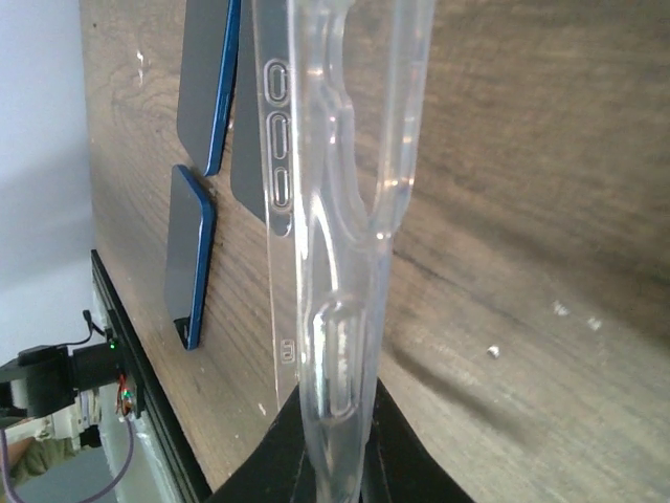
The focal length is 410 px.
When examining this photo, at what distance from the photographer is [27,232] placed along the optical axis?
740 mm

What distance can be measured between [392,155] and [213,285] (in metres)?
0.209

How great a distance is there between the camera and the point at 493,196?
0.117 m

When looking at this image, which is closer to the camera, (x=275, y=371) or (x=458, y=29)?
(x=458, y=29)

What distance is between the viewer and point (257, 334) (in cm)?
25.2

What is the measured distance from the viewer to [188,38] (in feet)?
0.864

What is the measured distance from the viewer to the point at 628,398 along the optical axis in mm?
96

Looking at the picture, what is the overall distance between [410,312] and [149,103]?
346mm

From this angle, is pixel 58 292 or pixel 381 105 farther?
pixel 58 292

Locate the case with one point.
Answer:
(335, 211)

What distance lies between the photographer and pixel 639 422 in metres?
0.094

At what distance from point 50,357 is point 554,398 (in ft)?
2.040

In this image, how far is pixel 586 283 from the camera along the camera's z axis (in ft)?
0.328

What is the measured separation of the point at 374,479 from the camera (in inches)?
2.57

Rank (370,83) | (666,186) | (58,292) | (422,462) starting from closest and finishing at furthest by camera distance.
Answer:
(422,462)
(666,186)
(370,83)
(58,292)

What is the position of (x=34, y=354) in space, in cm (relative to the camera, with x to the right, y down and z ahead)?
(-39.6, 13.7, 53.5)

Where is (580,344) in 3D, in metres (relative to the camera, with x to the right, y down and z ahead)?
(0.063, 0.024, 0.103)

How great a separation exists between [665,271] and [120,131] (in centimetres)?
53.3
